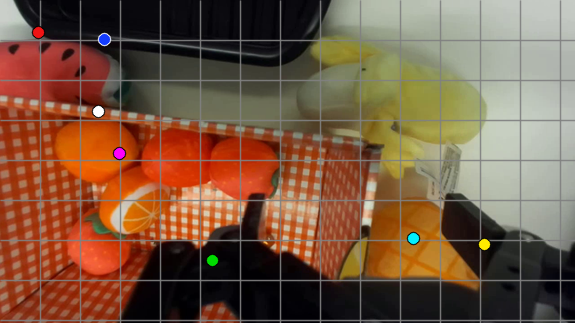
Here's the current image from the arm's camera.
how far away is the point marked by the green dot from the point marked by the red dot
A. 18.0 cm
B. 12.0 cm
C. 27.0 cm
C

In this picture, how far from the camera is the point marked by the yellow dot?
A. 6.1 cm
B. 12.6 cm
B

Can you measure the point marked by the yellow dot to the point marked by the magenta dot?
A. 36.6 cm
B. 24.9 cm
B

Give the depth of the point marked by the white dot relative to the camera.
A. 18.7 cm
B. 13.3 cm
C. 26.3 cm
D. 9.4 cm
A

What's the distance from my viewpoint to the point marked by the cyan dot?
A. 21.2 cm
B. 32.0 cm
A

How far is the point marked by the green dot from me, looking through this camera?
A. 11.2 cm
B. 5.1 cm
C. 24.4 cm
A

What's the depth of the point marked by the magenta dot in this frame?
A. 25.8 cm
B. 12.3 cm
A

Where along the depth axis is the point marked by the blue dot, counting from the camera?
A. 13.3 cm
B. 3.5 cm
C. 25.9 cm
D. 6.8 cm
C

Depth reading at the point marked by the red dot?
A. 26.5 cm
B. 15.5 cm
A

